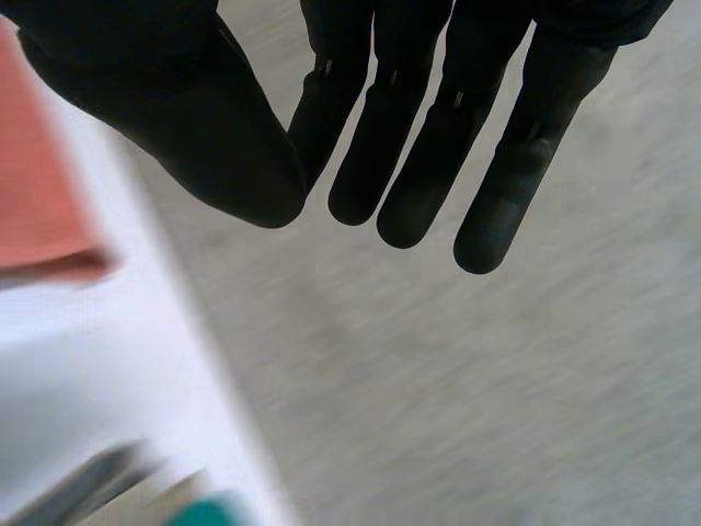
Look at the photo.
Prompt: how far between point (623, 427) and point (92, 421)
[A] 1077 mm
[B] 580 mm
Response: [B]

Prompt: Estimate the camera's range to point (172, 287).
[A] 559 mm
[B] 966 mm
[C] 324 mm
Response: [A]

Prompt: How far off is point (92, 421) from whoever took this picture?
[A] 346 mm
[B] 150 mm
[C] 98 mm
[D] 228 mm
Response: [A]

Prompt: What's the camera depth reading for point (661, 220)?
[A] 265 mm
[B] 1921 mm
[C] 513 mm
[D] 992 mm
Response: [C]

